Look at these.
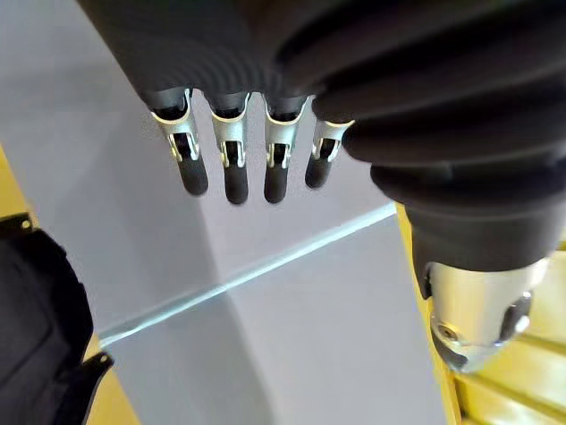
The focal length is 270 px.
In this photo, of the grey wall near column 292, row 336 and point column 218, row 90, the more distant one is the grey wall near column 292, row 336.
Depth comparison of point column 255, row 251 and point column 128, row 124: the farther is point column 255, row 251.
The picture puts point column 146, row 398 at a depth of 0.659 m.
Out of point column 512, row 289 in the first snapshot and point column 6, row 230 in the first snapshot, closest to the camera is point column 512, row 289 in the first snapshot.
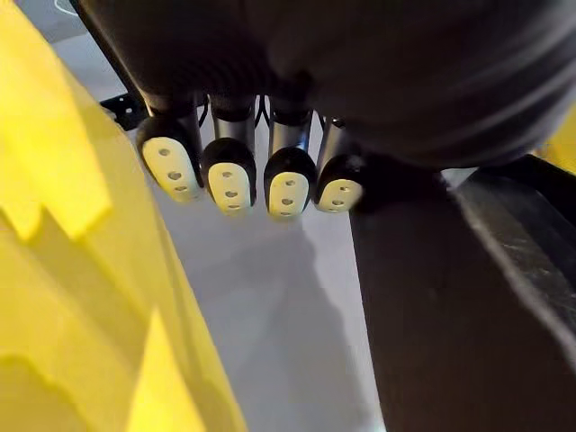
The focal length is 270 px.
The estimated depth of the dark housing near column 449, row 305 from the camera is 0.088 m.
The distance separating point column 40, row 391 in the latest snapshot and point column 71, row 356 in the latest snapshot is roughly 0.024 m.
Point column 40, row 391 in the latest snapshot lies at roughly 0.106 m from the camera.
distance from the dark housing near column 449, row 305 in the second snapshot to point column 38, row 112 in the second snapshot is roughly 0.262 m
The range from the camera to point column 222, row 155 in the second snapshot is 0.095 m.
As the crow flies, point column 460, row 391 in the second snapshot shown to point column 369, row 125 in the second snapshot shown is 0.081 m.
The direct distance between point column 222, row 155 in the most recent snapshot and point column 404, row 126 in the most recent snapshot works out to 0.059 m.
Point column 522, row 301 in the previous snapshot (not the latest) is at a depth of 0.146 m.
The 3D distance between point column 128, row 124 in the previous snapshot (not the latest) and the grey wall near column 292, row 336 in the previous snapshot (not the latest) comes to 0.722 m.
